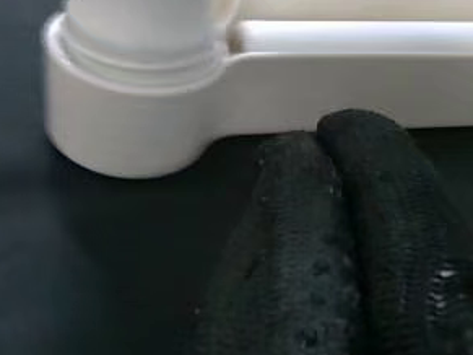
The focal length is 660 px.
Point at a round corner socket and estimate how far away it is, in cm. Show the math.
Pixel: (124, 132)
Edges: (46, 83), (215, 138)
Size in the image = sqrt((215 - 46)^2 + (138 - 83)^2) = 178 px
Physical size: about 5.4 cm
Depth = focal length * physical size / size in the image = 660 * 5.4 / 178 = 20.0 cm
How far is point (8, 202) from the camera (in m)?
0.18
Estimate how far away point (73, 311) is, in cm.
16.0
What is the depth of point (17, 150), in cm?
19.8
